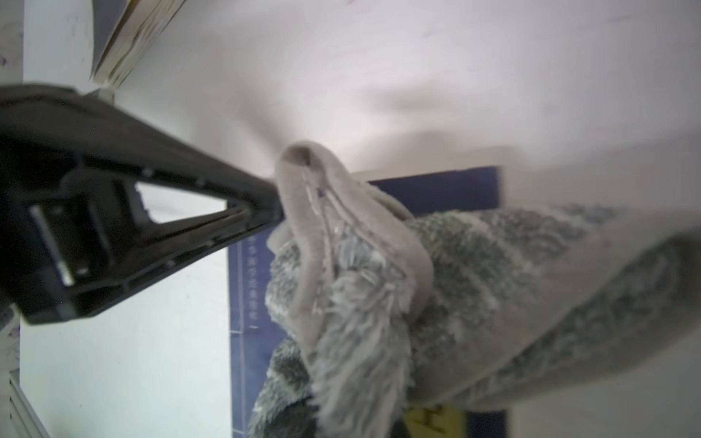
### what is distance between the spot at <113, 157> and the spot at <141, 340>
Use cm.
16.8 cm

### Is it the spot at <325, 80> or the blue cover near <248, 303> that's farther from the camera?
the blue cover near <248, 303>

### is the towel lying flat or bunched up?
It's bunched up and folded over.

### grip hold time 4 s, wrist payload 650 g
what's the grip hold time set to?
The grip hold time is 4 s.

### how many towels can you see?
There is one towel.

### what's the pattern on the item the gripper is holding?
It has lighter and darker grey stripes.

